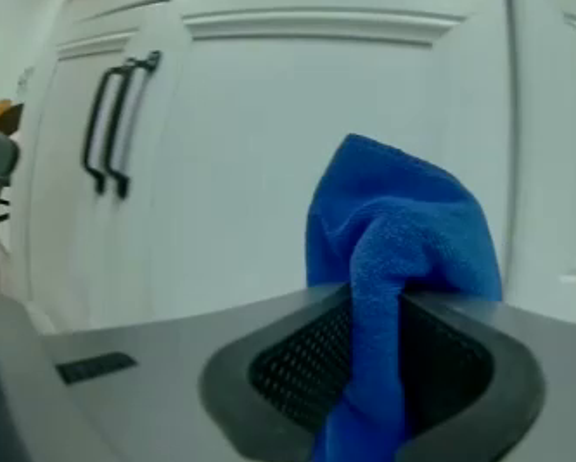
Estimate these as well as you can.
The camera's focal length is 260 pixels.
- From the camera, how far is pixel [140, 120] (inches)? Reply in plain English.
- The camera depth at pixel [140, 120] is 8.2 inches.
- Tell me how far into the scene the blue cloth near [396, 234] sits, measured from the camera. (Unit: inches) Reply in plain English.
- From where the picture was taken, the blue cloth near [396, 234] is about 3.7 inches away.
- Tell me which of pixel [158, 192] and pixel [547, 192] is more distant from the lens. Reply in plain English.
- Measured from the camera, the farther of pixel [158, 192] and pixel [547, 192] is pixel [158, 192].
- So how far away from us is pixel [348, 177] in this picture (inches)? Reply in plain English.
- Relative to the camera, pixel [348, 177] sits at a depth of 4.5 inches.
